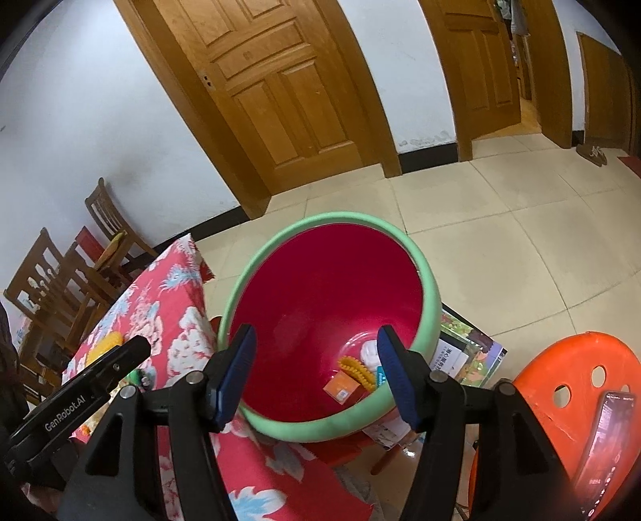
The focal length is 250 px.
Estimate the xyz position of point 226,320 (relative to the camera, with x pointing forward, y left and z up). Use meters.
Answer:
(0.284, 0.113, -0.068)

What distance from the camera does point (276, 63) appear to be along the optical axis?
39.00 inches

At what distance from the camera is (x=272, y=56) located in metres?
0.955

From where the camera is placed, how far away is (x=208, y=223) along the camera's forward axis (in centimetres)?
161.1

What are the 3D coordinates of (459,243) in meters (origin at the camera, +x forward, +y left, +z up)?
(0.824, -0.535, 0.082)

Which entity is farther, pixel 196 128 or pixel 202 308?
pixel 196 128

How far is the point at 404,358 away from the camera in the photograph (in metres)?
0.086

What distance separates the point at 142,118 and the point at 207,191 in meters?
0.684

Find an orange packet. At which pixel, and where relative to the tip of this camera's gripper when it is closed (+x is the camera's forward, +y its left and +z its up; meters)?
(344, 388), offset (0.224, -0.040, -0.157)

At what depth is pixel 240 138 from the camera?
52.97 inches

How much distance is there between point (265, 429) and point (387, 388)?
101 mm

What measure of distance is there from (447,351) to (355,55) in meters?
1.164

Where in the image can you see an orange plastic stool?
(568,360)

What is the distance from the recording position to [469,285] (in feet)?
2.314

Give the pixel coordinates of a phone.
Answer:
(605, 452)

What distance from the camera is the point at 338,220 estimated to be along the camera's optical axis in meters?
0.288

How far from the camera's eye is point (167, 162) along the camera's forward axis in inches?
48.99

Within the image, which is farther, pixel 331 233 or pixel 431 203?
pixel 431 203

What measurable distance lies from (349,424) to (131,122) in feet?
5.832

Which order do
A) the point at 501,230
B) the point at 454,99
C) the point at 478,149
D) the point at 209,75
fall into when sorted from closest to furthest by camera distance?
the point at 501,230, the point at 454,99, the point at 209,75, the point at 478,149

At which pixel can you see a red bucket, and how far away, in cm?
(430, 288), 18.2 cm
